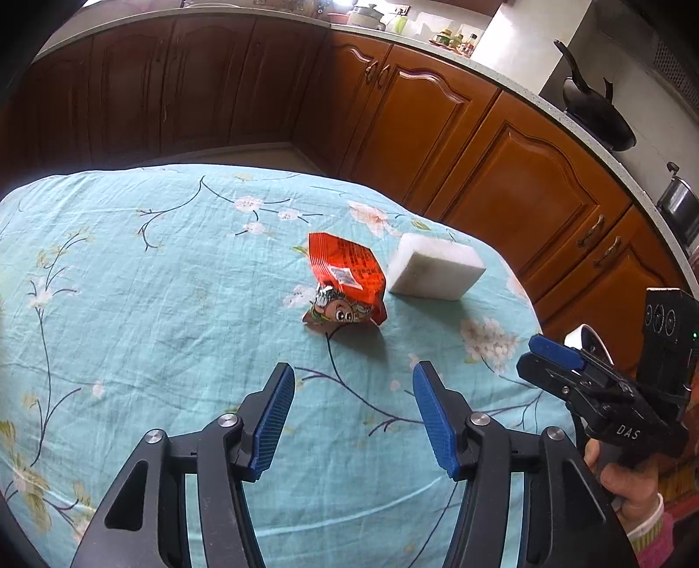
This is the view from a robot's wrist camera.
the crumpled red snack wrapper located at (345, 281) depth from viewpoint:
16cm
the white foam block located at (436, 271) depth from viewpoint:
22cm
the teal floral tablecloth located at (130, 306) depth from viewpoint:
14cm
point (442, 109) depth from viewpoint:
61cm
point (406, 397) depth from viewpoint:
17cm
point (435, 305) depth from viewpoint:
24cm
